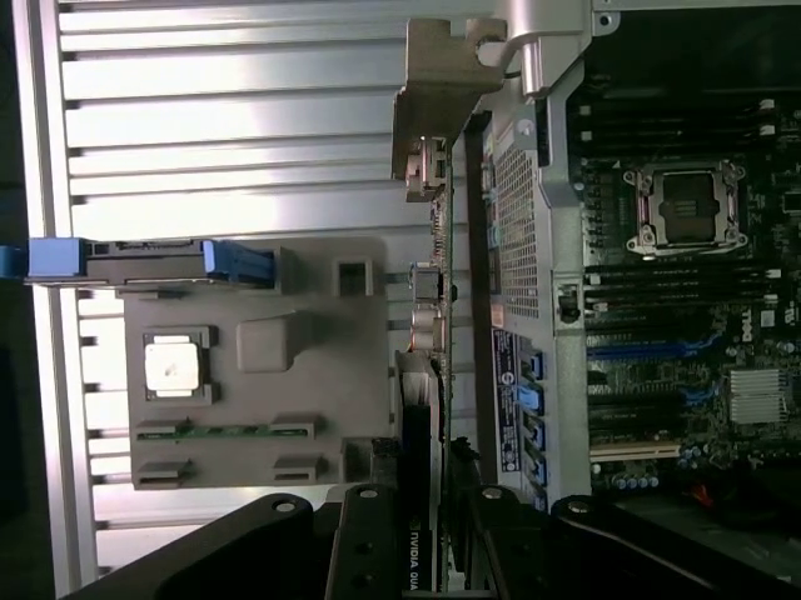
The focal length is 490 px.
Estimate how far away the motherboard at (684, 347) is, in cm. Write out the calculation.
True size: about 32.0 cm
Endpoints: (684, 95), (684, 485)
Size in the image = 485 - 95 = 390 px
Depth = focal length * true size / size in the image = 490 * 32.0 / 390 = 40.2 cm
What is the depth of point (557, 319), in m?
0.254
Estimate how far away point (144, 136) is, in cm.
41.5
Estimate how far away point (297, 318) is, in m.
0.370
